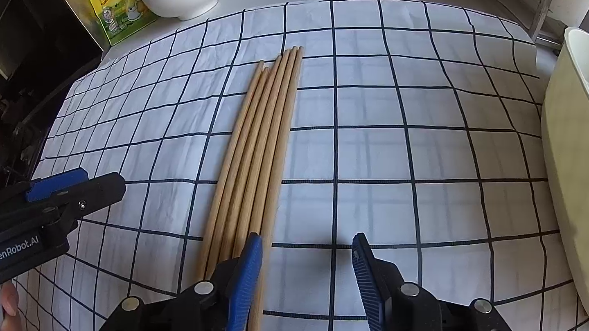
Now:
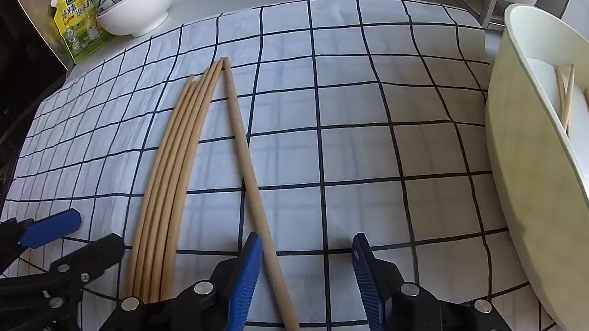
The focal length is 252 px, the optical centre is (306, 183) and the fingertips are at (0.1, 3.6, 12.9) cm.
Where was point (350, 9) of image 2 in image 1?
[419, 13]
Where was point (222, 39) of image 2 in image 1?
[291, 28]
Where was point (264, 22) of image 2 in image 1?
[335, 16]
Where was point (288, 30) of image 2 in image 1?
[359, 26]
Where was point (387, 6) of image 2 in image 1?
[452, 14]
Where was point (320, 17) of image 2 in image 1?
[390, 18]
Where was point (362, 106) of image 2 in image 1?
[441, 110]
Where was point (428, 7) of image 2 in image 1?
[486, 18]
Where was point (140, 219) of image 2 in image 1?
[213, 206]
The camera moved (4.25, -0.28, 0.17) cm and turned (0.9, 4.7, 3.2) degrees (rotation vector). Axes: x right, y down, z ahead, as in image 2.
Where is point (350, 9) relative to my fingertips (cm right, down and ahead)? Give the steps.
Same point in image 1: (419, 13)
Lens distortion: too large to triangulate
Depth by eye ≈ 19.4 cm
Right of the camera ≈ 4.1 cm
Down from the camera ≈ -16.4 cm
Offset = (right, down, depth) − fingertips = (4.1, -16.4, 19.4) − (0.1, 3.6, 12.9) = (4.0, -20.0, 6.5) cm
Between the fingers? no
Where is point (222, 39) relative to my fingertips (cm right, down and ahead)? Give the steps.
Same point in image 1: (291, 28)
Lens distortion: too large to triangulate
Depth by eye ≈ 21.1 cm
Right of the camera ≈ -8.4 cm
Down from the camera ≈ -14.3 cm
Offset = (right, down, depth) − fingertips = (-8.4, -14.3, 21.1) − (0.1, 3.6, 12.9) = (-8.5, -17.9, 8.2) cm
Between the fingers? no
